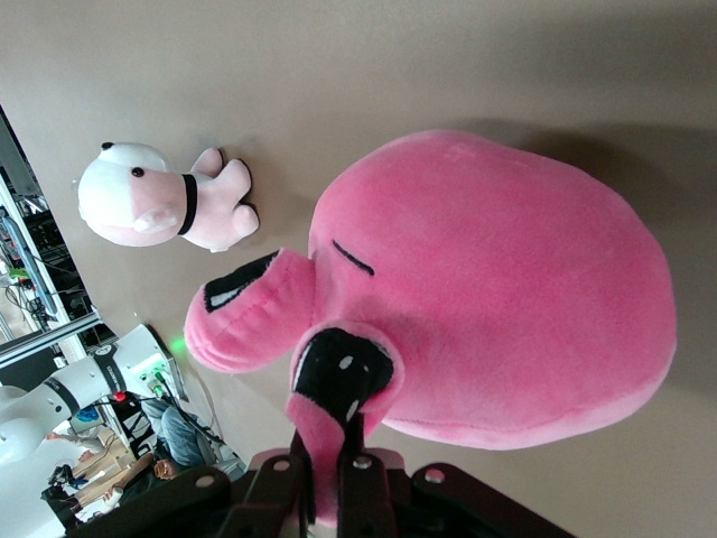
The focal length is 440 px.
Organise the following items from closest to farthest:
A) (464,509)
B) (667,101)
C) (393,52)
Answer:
(464,509), (667,101), (393,52)

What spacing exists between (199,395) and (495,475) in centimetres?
86.7

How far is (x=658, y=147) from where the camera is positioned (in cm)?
23.6

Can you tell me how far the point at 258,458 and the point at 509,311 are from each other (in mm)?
108

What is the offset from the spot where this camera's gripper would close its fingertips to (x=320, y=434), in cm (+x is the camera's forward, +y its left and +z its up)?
(-3.2, 0.2, 1.0)

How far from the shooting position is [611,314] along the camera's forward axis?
0.171 meters

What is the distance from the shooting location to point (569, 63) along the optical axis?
9.81 inches

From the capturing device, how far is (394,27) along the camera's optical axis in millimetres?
316

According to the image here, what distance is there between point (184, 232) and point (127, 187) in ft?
0.289

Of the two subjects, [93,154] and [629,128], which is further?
[93,154]

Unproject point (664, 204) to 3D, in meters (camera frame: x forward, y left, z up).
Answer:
(0.245, -0.173, 0.038)

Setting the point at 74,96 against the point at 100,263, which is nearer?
the point at 74,96

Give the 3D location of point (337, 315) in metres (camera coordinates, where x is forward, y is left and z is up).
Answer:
(0.192, 0.010, -0.020)

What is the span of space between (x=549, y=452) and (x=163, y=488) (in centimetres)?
36.6

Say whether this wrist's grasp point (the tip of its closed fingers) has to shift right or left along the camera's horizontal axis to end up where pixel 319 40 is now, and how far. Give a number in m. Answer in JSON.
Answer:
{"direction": "left", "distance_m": 0.025}

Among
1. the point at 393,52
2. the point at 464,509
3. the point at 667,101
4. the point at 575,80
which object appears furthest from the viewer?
the point at 393,52

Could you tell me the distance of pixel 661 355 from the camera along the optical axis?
17.8 centimetres

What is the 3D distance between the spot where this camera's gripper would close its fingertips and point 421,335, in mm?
50

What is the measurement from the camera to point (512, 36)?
264 mm

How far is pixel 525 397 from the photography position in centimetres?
17.0

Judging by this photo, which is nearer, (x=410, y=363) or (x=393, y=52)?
(x=410, y=363)

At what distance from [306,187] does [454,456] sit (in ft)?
1.107

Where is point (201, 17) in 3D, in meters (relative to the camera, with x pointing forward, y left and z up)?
(0.469, 0.175, 0.277)

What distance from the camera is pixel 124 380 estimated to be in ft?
3.555

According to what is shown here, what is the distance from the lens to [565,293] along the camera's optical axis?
171 millimetres

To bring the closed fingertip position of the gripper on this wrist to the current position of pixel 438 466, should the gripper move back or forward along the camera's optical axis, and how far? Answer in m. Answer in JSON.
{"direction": "back", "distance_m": 0.052}

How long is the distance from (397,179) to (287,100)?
275 millimetres
